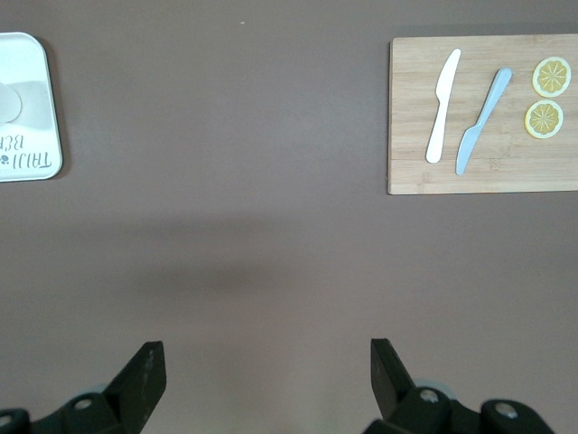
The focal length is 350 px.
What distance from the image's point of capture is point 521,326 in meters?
0.606

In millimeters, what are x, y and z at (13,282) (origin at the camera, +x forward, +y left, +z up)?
(588, 473, -109)

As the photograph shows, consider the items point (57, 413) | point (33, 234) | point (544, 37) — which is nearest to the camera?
point (57, 413)

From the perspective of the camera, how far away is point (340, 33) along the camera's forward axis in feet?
1.753

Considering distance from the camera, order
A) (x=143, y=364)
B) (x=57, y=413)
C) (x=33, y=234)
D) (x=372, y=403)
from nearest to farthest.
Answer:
(x=57, y=413) → (x=143, y=364) → (x=33, y=234) → (x=372, y=403)

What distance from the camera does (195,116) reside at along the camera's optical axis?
0.551 m

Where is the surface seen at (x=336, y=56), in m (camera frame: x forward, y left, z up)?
(0.539, -0.070, 0.251)

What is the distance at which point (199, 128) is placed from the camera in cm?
55.4

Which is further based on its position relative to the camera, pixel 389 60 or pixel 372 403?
pixel 372 403

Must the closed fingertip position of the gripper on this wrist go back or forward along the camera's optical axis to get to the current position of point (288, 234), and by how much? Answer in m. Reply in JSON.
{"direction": "forward", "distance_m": 0.416}

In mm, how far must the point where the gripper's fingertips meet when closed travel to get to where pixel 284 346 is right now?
474

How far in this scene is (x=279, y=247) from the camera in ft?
1.911

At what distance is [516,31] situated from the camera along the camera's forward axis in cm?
53.4

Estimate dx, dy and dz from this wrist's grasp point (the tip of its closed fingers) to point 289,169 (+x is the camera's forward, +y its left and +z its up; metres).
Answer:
(0.400, -0.008, 0.138)

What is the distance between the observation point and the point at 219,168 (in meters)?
0.563

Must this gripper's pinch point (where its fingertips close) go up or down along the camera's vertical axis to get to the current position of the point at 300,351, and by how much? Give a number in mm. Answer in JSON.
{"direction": "down", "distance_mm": 172}

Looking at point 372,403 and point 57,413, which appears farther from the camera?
point 372,403

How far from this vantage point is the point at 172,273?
0.588 metres

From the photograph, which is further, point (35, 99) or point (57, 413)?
point (35, 99)

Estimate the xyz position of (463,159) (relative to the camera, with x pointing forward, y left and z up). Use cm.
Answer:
(55.2, -27.4, 9.3)

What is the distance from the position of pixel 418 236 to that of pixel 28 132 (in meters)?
0.652

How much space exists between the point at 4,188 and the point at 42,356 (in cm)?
29.7

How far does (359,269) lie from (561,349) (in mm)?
390

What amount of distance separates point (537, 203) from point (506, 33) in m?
0.276

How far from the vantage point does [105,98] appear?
54.6cm

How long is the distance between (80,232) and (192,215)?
19.0 centimetres

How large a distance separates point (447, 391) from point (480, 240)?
280 millimetres
